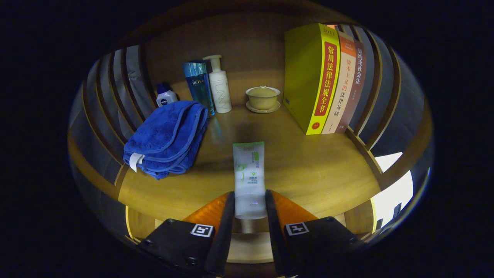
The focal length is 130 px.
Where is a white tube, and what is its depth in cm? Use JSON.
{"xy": [249, 196], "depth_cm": 12.7}
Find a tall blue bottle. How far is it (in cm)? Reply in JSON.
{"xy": [194, 66], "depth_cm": 20.1}
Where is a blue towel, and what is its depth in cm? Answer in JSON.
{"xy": [165, 139], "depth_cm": 17.5}
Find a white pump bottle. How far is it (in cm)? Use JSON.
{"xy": [218, 81], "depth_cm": 26.0}
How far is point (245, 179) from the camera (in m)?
0.14
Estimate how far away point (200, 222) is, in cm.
7.4
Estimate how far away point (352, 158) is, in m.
0.19
